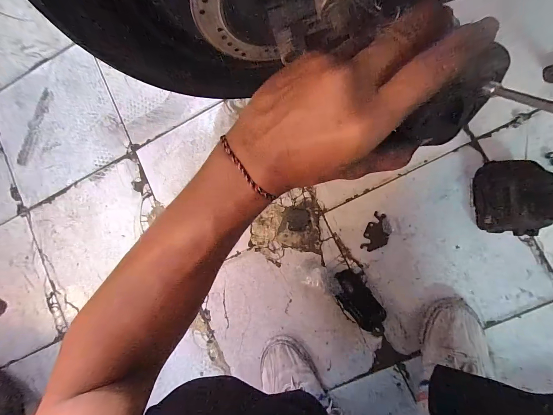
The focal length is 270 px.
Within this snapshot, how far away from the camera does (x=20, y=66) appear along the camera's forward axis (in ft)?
2.11

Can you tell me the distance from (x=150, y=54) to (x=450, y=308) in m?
0.60

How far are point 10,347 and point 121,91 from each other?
2.144ft

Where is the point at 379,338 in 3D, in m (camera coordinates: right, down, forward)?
(0.189, 0.242, 0.495)

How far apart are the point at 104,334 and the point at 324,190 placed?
41.6cm

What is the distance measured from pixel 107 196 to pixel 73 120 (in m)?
0.20

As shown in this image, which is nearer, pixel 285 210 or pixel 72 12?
pixel 72 12

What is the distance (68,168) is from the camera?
61.1 centimetres

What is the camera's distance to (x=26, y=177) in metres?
0.63

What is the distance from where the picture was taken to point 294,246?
1.726ft

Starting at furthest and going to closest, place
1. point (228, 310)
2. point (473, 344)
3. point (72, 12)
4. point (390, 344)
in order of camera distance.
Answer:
1. point (228, 310)
2. point (390, 344)
3. point (473, 344)
4. point (72, 12)

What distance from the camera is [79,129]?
61.5cm

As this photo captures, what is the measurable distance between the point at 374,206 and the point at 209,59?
37.3cm

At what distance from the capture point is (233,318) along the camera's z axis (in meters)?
0.53

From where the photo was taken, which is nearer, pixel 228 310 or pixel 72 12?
pixel 72 12

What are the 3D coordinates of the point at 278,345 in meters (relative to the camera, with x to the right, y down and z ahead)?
(0.004, 0.253, 0.487)

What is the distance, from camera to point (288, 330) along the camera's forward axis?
51.3cm

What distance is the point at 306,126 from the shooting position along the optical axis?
153 millimetres

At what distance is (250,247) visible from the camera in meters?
0.54

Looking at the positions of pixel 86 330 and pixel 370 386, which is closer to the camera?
pixel 86 330

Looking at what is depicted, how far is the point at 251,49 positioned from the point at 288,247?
33.6cm

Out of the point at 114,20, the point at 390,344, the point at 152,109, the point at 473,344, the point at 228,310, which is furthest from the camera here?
the point at 152,109

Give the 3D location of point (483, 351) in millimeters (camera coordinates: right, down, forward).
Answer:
(334, 234, 438)
